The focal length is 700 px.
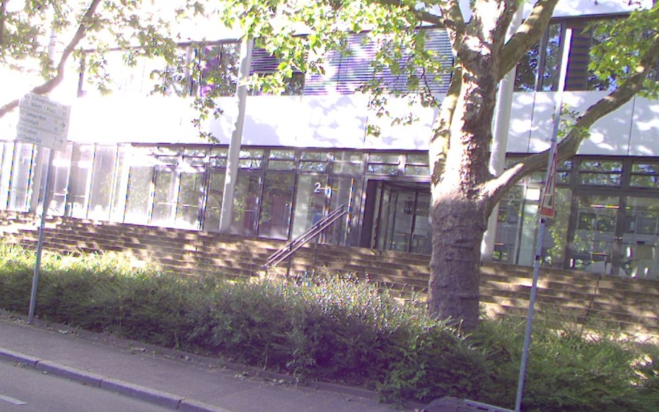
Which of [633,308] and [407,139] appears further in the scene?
[407,139]

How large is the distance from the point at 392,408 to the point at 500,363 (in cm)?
143

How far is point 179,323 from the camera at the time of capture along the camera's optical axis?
32.1 ft

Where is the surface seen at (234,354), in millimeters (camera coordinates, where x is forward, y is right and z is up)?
(9486, -1323, -1979)

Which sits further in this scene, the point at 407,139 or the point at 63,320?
the point at 407,139

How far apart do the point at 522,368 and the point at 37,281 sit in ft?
24.2

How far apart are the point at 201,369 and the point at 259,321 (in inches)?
38.9

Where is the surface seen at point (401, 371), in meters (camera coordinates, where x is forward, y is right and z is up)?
(8.33, 0.84, -1.89)

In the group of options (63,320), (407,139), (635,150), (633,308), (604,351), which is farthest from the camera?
(407,139)

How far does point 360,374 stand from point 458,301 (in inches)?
58.4

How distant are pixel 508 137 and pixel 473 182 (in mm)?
8822

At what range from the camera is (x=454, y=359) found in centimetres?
819

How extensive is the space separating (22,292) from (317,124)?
14000 millimetres

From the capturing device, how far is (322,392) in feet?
27.9

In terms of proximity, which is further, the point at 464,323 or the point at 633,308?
the point at 633,308

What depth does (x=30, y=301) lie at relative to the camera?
435 inches

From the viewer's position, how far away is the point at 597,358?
852 centimetres

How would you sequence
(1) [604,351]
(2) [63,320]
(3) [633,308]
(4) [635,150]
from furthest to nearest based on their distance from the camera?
(4) [635,150] → (3) [633,308] → (2) [63,320] → (1) [604,351]

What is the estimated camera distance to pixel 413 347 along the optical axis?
8.23 meters

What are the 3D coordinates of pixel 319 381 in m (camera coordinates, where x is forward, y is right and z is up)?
(8.78, -0.13, -2.14)

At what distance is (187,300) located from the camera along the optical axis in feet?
33.9

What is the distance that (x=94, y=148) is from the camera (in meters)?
34.4

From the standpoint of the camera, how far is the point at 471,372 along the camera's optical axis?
26.5ft
